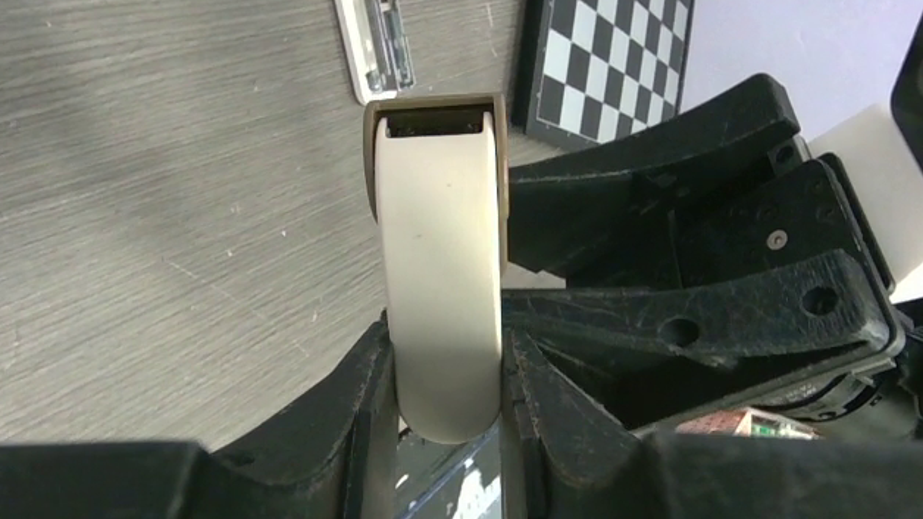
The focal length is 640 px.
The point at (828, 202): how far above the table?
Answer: 264 millimeters
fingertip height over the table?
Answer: 201 millimeters
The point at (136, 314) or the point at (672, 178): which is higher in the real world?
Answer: the point at (672, 178)
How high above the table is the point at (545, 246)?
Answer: 181 millimeters
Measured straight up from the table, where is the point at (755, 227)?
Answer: 246 millimeters
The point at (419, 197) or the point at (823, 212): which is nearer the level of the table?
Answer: the point at (419, 197)
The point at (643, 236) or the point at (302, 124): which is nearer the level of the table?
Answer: the point at (302, 124)
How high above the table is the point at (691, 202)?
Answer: 224 millimeters
